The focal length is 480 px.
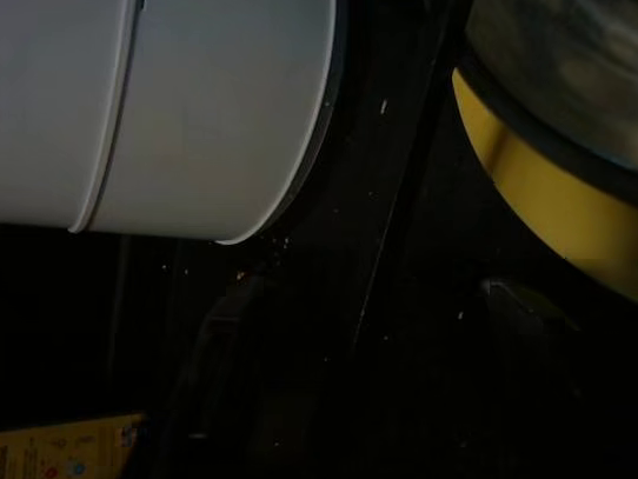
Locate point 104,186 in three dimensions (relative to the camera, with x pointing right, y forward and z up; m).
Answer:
(-0.088, 0.199, 0.022)

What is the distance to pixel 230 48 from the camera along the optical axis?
0.19m

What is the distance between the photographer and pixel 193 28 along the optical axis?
7.15 inches

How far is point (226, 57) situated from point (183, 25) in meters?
0.02

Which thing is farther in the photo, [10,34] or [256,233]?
[256,233]

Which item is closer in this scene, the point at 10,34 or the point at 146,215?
the point at 10,34

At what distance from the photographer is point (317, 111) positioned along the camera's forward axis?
8.81 inches

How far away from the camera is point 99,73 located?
171mm

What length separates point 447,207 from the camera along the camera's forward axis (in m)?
0.17

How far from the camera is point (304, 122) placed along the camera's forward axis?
22.4 cm

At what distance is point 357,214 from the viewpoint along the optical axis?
0.695 ft

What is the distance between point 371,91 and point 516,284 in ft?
0.45

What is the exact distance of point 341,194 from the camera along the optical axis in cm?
22.4

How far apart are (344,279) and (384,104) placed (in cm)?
7.8

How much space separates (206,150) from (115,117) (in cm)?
3.9

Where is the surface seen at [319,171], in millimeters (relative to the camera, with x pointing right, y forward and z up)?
(1, 243, 35)

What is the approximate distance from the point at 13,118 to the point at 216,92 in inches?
2.82

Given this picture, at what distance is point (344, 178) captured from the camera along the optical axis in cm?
22.4

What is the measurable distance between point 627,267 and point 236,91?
158mm

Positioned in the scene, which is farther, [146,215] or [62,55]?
[146,215]

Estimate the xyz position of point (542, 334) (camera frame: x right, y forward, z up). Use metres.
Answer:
(0.039, 0.082, -0.017)
